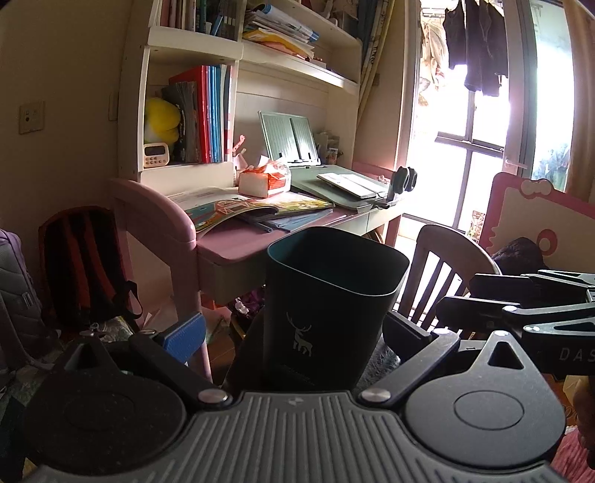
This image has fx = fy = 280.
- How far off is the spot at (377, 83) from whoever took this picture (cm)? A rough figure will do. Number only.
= 127
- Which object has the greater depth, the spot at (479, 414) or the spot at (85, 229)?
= spot at (85, 229)
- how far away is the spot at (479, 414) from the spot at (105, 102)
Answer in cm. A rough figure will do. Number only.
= 95
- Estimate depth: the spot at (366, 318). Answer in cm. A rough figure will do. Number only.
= 37
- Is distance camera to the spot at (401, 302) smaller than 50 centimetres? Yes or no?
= No.
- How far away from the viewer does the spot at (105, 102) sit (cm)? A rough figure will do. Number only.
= 60
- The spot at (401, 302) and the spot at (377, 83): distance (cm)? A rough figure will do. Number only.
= 119
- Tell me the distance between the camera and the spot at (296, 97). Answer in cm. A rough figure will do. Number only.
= 119
